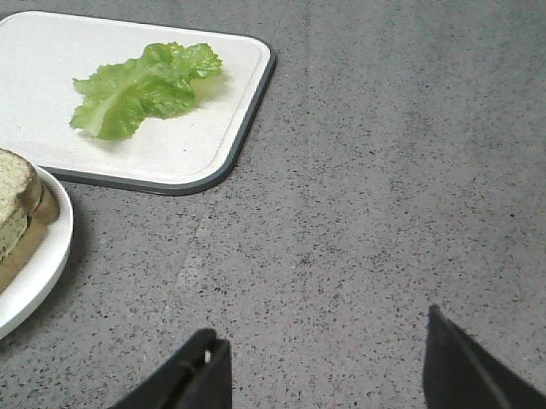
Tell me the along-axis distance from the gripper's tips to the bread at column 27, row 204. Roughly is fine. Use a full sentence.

In the gripper's forward direction, the gap from the tips to the bread at column 27, row 204 measures 8 in.

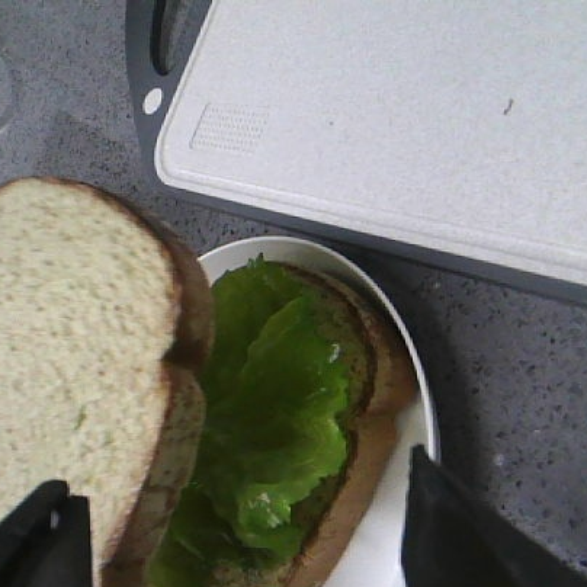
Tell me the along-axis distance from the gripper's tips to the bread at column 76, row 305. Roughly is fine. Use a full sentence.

In the gripper's forward direction, the gap from the tips to the bread at column 76, row 305 measures 4 in.

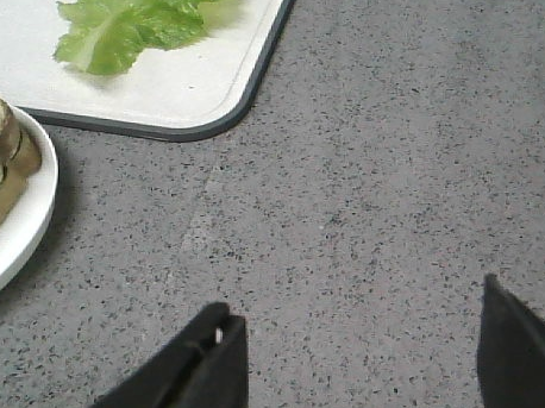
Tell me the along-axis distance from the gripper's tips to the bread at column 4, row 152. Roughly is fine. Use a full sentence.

In the gripper's forward direction, the gap from the tips to the bread at column 4, row 152 measures 8 in.

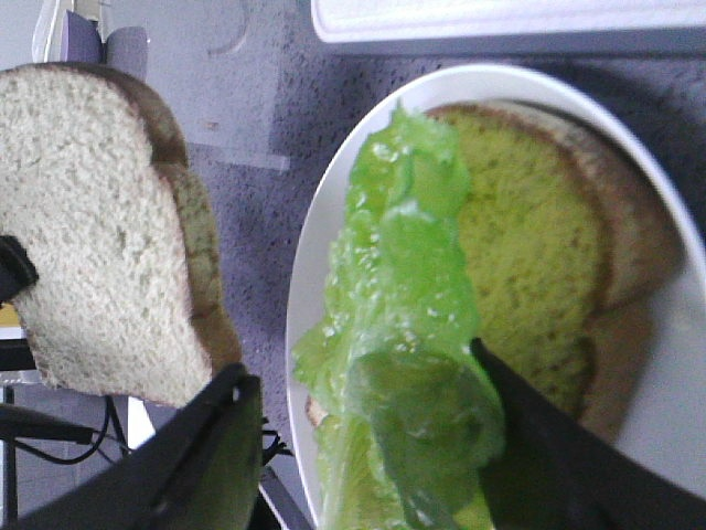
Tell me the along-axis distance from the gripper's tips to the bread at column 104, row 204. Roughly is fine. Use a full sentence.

In the gripper's forward direction, the gap from the tips to the bread at column 104, row 204 measures 4 in.

